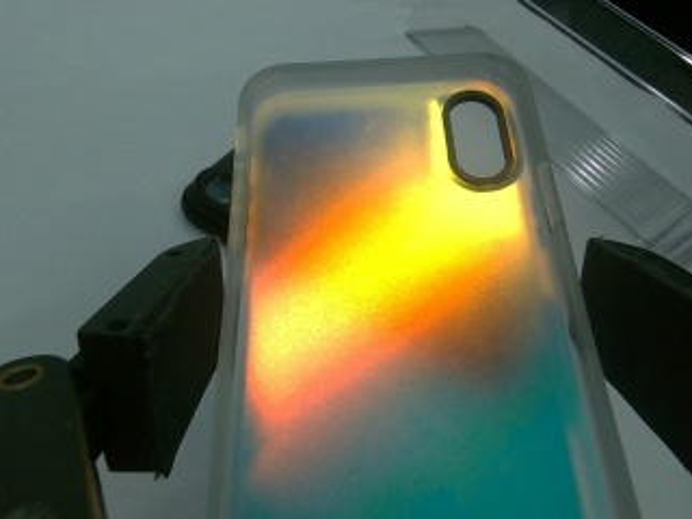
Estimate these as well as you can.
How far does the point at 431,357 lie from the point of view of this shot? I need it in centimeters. The z-distance from the camera to the point at 431,357 is 8.0 cm.
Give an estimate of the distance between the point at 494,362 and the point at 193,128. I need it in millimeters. Straight-line distance, the point at 494,362 to the point at 193,128: 216 mm.
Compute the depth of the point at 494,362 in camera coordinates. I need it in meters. In this image, the depth of the point at 494,362 is roughly 0.079 m.
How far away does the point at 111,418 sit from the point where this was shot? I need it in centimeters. The estimated depth of the point at 111,418 from the camera is 7.0 cm.
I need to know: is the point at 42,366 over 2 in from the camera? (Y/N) Y
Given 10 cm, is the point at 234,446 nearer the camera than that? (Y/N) Y
